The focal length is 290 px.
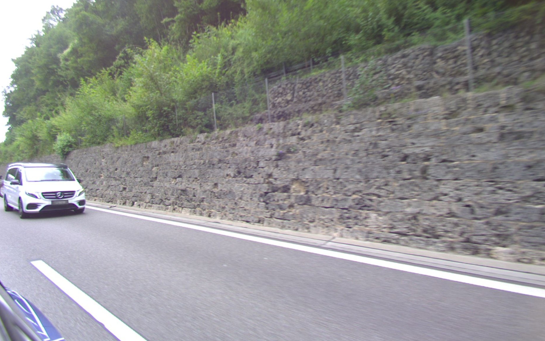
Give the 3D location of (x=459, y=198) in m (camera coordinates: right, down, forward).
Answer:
(3.16, 0.46, 5.04)

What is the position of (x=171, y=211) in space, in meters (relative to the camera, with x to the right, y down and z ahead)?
(-3.62, 1.42, 10.46)

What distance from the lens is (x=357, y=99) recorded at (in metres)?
7.50

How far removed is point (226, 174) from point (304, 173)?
2915 millimetres

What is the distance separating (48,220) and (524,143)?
12296 millimetres

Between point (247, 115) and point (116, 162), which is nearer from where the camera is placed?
point (247, 115)

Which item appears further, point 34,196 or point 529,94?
point 34,196

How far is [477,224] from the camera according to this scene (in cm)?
479

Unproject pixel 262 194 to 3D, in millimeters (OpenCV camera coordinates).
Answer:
(-274, 624, 7964)

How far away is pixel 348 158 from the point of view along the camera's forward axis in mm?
6590

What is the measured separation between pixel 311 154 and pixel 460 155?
10.2ft

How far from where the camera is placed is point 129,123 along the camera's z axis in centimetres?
1583

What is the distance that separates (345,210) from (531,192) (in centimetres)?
297

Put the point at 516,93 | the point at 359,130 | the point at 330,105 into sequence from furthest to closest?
1. the point at 330,105
2. the point at 359,130
3. the point at 516,93

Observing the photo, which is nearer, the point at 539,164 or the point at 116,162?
the point at 539,164

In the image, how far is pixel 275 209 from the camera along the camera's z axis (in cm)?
746

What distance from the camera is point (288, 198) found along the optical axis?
7.33m

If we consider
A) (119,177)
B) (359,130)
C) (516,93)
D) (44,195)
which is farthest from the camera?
(119,177)

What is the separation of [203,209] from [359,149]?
5267mm

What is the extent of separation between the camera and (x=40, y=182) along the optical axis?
11.8 metres

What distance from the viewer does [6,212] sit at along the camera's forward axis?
1165 centimetres

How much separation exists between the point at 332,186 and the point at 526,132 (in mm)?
3398

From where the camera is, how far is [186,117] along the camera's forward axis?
41.3 feet
